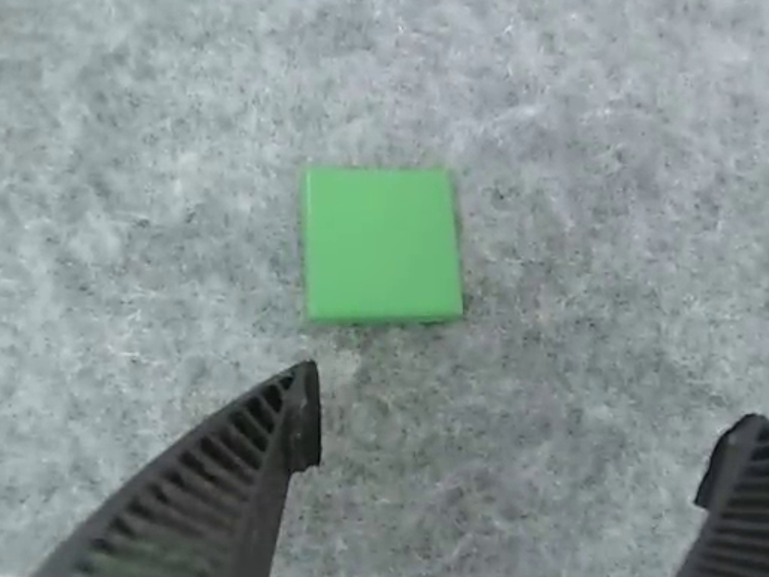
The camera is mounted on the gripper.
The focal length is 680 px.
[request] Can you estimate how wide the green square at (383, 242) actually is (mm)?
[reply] The green square at (383, 242): about 37 mm.
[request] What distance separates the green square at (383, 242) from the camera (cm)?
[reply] Approximately 15.8 cm.
